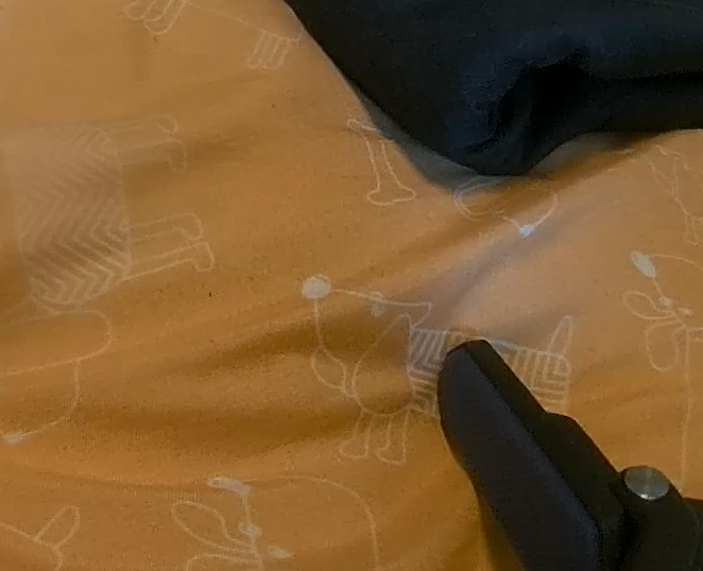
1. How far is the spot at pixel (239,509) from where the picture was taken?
9.7 centimeters
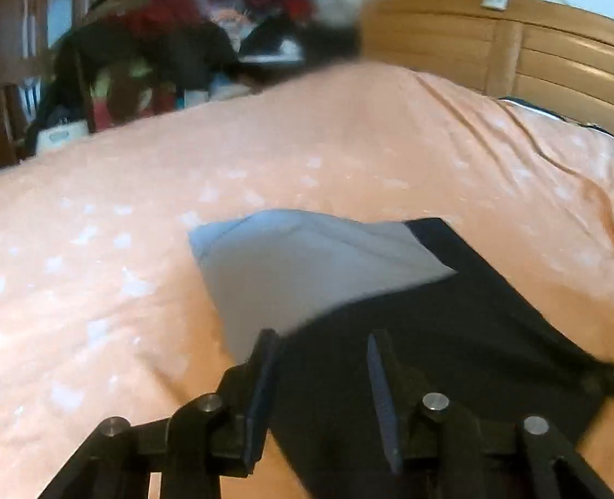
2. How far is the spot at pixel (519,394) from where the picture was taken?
19.7 centimeters
